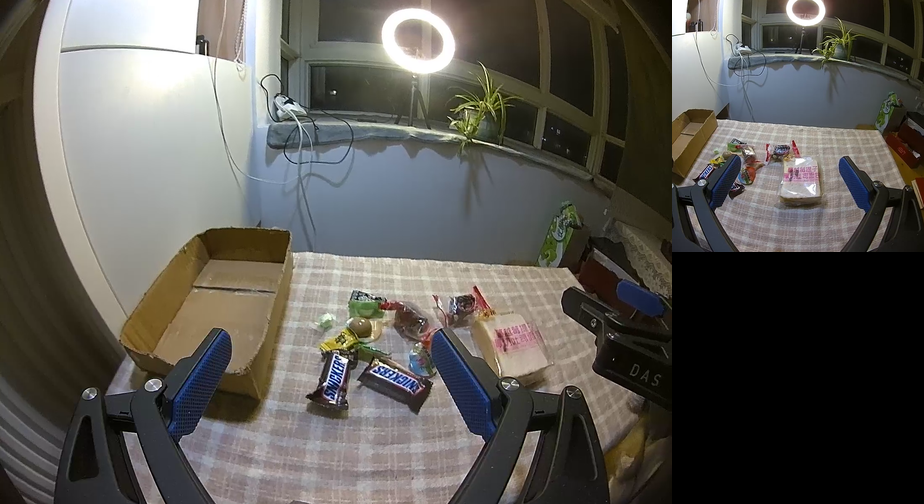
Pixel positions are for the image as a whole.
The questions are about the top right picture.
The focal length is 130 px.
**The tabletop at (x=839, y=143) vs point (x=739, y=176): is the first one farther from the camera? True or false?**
true

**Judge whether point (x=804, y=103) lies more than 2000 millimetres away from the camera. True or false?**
false

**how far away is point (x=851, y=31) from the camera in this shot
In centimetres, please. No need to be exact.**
107

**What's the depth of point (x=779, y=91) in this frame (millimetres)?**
781

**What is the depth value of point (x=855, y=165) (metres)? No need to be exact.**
0.09

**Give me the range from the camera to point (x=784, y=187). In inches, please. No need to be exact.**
9

